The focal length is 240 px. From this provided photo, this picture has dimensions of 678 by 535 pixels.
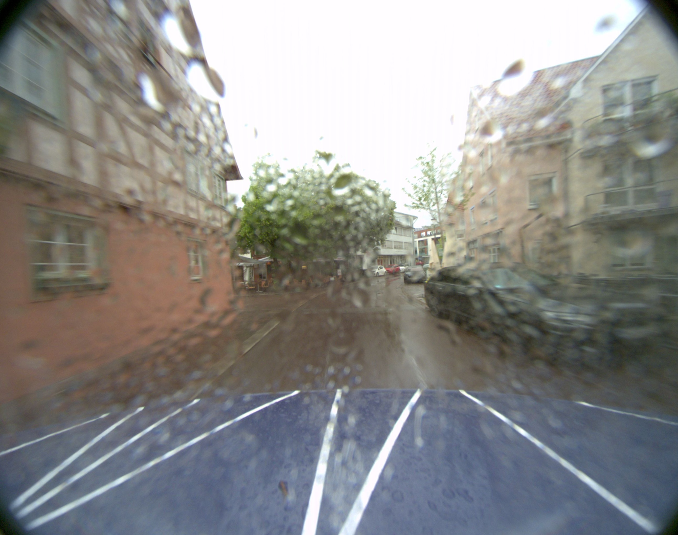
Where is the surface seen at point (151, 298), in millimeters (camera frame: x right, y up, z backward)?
(-4234, -639, -5346)

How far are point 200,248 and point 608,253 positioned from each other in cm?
1468

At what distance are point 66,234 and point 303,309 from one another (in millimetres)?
6915

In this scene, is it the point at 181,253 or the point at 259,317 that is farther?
the point at 259,317

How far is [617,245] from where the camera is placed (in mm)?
9075

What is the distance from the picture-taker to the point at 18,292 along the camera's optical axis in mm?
3108

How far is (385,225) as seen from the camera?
77.9ft

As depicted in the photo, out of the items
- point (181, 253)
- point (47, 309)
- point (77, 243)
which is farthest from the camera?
point (181, 253)

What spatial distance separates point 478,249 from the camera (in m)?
14.8

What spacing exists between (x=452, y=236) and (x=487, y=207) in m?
15.2

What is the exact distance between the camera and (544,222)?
10017 mm

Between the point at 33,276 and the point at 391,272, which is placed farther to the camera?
the point at 391,272

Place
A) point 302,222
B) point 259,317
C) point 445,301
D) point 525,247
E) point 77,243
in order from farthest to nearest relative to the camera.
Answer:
point 302,222 → point 525,247 → point 259,317 → point 445,301 → point 77,243

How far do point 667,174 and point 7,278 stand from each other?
56.2 feet

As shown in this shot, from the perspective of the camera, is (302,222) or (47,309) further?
(302,222)

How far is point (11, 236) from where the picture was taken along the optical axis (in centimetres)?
307

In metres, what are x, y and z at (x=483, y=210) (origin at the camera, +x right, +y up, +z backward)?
(8.61, 3.58, -14.28)

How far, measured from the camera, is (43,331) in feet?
11.0

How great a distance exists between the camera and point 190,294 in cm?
680

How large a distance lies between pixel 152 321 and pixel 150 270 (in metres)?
1.14

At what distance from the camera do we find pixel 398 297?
12591 millimetres

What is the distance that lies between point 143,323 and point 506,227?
1356cm

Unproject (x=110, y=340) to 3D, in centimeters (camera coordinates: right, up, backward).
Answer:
(-418, -127, -433)
